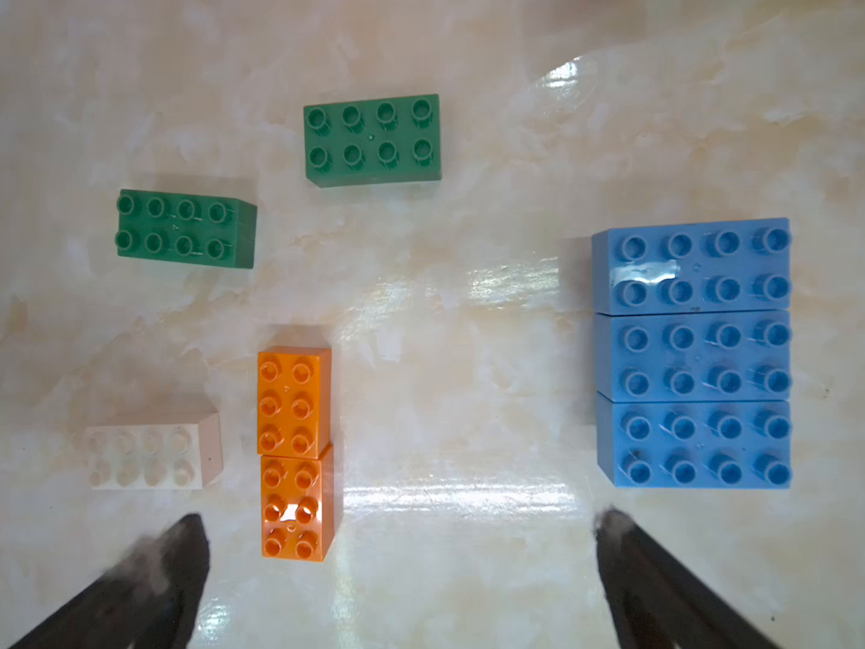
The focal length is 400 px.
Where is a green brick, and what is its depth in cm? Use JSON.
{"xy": [372, 141], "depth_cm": 19.0}
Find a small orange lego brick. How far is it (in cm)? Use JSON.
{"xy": [296, 479], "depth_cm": 19.4}
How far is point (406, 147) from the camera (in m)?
0.19
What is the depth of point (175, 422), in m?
0.21
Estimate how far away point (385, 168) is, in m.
0.19
